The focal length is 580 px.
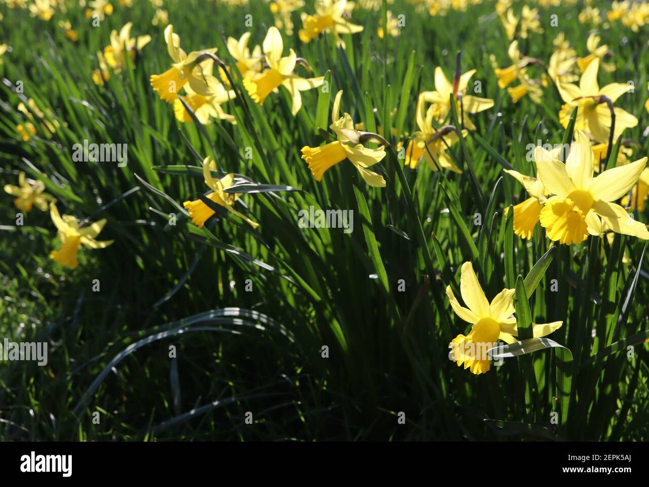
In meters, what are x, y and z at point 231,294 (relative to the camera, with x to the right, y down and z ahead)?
(-0.33, 0.18, 2.04)

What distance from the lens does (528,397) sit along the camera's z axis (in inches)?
50.6

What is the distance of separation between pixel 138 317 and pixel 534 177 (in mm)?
1625

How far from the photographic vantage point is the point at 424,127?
1.68 meters

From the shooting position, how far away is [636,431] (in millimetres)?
1465

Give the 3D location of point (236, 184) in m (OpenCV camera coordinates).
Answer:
(-0.20, -0.14, 1.34)

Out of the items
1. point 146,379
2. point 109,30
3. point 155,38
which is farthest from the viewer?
point 109,30

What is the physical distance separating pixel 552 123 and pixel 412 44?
1518mm

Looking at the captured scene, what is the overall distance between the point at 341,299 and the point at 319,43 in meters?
1.19

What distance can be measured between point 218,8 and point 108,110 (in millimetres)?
4961

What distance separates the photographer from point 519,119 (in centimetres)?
292

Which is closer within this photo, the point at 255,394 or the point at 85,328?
the point at 255,394

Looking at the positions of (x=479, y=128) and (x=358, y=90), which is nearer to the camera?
(x=358, y=90)

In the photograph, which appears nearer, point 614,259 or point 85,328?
point 614,259

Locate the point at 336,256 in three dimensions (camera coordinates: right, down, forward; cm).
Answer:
(3, 4, 159)

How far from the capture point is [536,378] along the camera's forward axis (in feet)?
4.36

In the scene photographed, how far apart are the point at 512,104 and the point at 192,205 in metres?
2.20

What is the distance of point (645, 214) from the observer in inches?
68.8

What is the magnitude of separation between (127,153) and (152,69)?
915 millimetres

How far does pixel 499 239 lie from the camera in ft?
4.62

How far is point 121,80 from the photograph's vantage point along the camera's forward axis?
2.93 meters

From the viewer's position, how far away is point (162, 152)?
2292mm

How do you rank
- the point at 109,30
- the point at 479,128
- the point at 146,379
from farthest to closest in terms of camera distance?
the point at 109,30
the point at 479,128
the point at 146,379
